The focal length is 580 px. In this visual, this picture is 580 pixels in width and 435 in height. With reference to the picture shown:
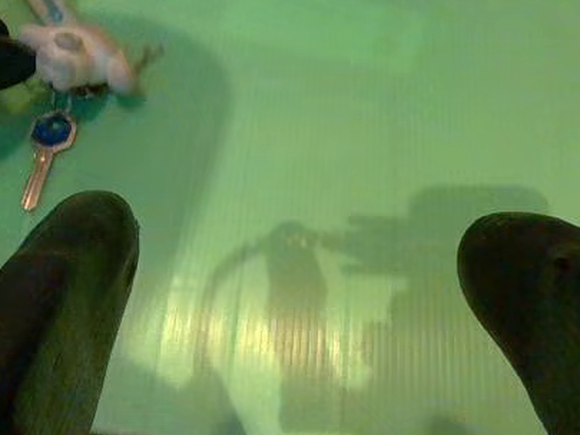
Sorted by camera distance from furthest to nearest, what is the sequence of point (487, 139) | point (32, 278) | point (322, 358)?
point (487, 139)
point (322, 358)
point (32, 278)

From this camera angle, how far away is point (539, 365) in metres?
0.085

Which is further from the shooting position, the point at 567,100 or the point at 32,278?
the point at 567,100

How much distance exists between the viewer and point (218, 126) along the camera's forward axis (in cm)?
24.5

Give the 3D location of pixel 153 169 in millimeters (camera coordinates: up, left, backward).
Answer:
(20, 57, -239)

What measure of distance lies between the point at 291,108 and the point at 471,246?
0.158 metres

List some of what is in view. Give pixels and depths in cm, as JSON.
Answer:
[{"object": "blue-headed key", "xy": [47, 142], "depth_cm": 24.4}]

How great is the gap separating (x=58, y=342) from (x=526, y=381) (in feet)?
0.222

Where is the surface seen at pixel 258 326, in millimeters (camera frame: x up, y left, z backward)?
(-40, 12, -211)

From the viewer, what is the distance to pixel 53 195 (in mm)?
236

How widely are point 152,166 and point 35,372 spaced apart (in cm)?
18.5

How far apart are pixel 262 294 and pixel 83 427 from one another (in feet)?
0.461

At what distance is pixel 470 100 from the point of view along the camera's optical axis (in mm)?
243

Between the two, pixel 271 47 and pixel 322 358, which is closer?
pixel 322 358

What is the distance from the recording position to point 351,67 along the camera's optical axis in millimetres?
254

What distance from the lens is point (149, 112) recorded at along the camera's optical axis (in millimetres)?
250

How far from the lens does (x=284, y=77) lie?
25.4 centimetres

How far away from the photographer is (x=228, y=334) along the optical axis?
211 millimetres
